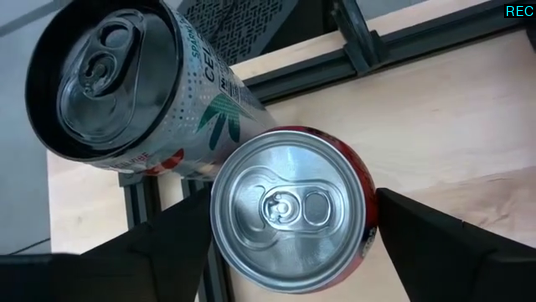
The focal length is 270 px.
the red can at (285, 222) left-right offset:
5mm left
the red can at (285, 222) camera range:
86mm
